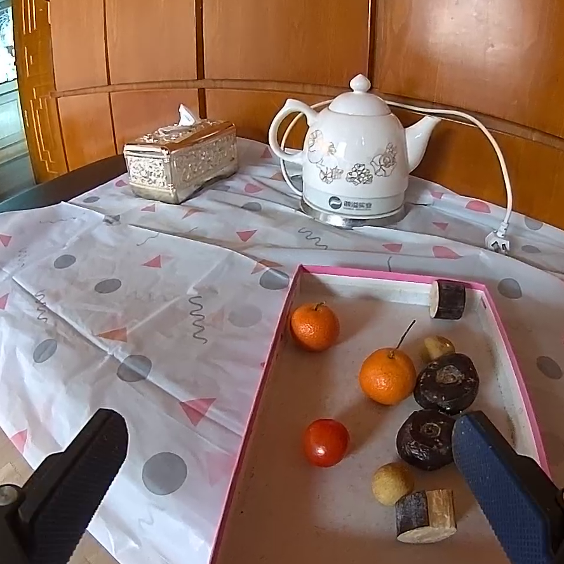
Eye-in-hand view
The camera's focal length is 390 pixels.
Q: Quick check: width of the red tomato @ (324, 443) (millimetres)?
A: roughly 27mm
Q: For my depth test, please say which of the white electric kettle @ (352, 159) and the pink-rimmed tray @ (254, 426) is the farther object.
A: the white electric kettle
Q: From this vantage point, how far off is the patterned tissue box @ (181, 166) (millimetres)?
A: roughly 557mm
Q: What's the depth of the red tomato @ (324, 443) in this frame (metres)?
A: roughly 0.219m
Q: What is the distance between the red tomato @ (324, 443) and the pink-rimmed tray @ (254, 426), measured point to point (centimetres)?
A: roughly 4.4cm
